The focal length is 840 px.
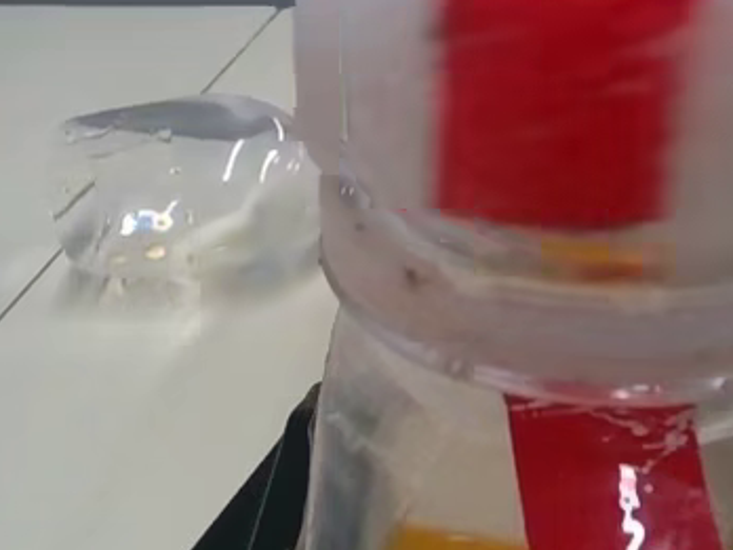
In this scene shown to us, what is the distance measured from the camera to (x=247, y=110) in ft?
1.051

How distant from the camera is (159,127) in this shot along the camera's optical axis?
0.319 meters

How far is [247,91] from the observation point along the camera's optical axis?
0.503 metres

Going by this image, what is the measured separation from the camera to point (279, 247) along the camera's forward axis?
0.329 meters

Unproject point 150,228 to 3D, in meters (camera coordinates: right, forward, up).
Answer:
(-0.079, 0.324, 0.017)

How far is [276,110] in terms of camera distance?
32.4cm

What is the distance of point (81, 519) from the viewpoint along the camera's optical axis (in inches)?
9.66

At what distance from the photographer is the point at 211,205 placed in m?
0.313

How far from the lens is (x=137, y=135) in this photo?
0.321m

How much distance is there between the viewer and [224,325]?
1.034ft

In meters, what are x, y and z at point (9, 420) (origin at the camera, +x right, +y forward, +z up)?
(-0.115, 0.284, -0.048)
